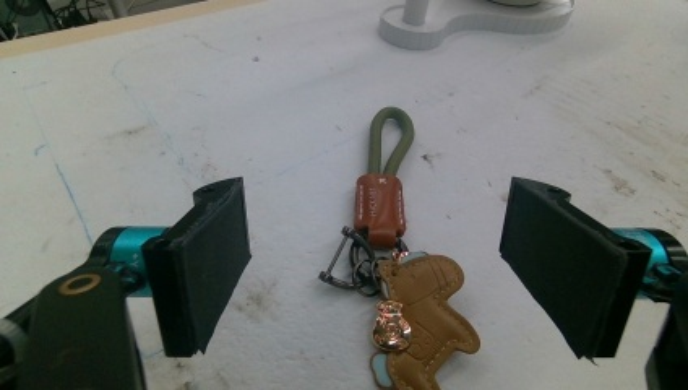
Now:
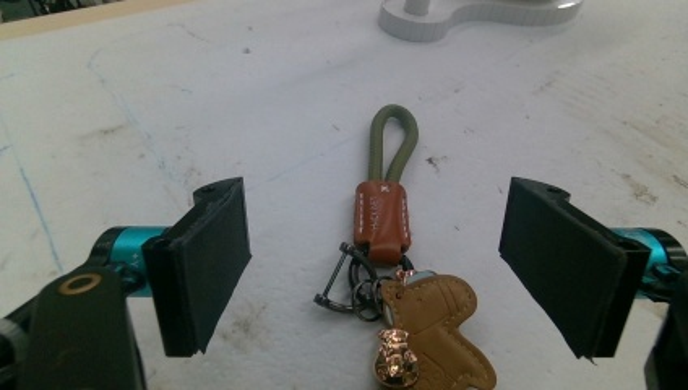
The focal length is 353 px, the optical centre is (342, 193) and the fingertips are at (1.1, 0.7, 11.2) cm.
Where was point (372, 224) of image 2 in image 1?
[371, 211]
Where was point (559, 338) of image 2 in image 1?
[546, 321]
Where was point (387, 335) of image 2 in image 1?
[383, 306]
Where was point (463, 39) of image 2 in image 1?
[458, 47]
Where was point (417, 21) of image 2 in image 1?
[414, 31]
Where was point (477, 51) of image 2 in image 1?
[471, 57]
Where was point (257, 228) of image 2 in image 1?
[266, 216]
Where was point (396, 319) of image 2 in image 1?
[392, 293]
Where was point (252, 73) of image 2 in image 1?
[261, 80]
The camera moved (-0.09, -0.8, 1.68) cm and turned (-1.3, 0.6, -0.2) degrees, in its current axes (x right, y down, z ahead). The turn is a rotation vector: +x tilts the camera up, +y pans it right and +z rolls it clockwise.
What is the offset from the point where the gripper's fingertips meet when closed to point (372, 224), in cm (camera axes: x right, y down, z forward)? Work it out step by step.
Match in image 1: (371, 211)
Lens distortion: small
Without the rotation = (371, 211) rotated by (1.3, -0.6, 0.2) degrees = (367, 203)
Disparity in y = 203 - 224 = -21 px
Pixels from centre = 203 - 193 = 10 px
Depth = (focal length * move down - pixels from centre * move ahead) / disparity = (353 * (-0.8) - 10 * 1.68) / (-21) = (-282.4 - 16.8) / (-21) = -299.2 / (-21) = 14.2 cm
Right of the camera = (x - centre x) * depth / focal length = (372 - 342) * 14.2 / 353 = 1.2 cm
Down from the camera = (y - centre y) * depth / focal length = (224 - 193) * 14.2 / 353 = 1.2 cm
From the fingertips = (right, down, depth) - fingertips = (1.2, 1.2, 14.2) - (1.1, 0.7, 11.2) = (0.1, 0.5, 3.0) cm
Would closing now pinch that exact spot? no
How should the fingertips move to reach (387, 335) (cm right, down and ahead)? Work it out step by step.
Match in image 1: (383, 306)
Lens distortion: small
Without the rotation = (383, 306) rotated by (1.3, -0.6, 0.2) degrees = (379, 297)
Disparity in y = 297 - 335 = -38 px
Pixels from centre = 297 - 193 = 104 px
Depth = (focal length * move down - pixels from centre * move ahead) / disparity = (353 * (-0.8) - 104 * 1.68) / (-38) = (-282.4 - 174.72) / (-38) = -457.12 / (-38) = 12.0 cm
Right of the camera = (x - centre x) * depth / focal length = (387 - 342) * 12.0 / 353 = 1.5 cm
Down from the camera = (y - centre y) * depth / focal length = (335 - 193) * 12.0 / 353 = 4.8 cm
From the fingertips = (right, down, depth) - fingertips = (1.5, 4.8, 12.0) - (1.1, 0.7, 11.2) = (0.4, 4.1, 0.8) cm
Would closing now pinch that exact spot? no
